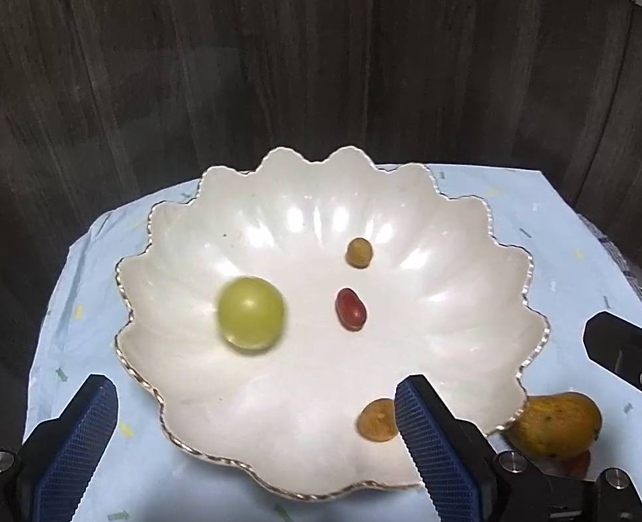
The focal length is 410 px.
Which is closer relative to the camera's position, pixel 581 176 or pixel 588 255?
pixel 588 255

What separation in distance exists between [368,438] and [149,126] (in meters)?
0.39

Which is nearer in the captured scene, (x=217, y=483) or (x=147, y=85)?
(x=217, y=483)

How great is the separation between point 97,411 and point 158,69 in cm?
40.4

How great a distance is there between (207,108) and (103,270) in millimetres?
248

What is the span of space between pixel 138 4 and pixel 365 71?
1.313 feet

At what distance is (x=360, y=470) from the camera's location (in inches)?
7.83

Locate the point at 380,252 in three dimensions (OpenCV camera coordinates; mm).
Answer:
(51, -7, 346)

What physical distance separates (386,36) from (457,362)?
1.676ft

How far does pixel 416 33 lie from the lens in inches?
20.53

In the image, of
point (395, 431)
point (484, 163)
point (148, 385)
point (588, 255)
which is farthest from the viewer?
point (484, 163)

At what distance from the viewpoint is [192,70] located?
414 mm

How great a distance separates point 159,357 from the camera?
8.90 inches

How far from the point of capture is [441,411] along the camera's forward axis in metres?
0.10

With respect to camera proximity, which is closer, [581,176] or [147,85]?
[147,85]

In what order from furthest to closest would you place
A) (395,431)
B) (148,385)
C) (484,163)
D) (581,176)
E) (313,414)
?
(484,163) → (581,176) → (313,414) → (395,431) → (148,385)

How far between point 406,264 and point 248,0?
0.35m

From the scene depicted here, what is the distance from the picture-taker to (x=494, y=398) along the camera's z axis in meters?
0.22

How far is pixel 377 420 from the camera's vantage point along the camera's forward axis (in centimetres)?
21.1

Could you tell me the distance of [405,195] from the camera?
34.2 centimetres

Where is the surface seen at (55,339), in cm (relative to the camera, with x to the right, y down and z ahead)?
(-20.6, 6.2, 26.5)

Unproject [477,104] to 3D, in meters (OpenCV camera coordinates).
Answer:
(0.229, -0.218, 0.518)

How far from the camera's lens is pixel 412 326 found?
0.984ft
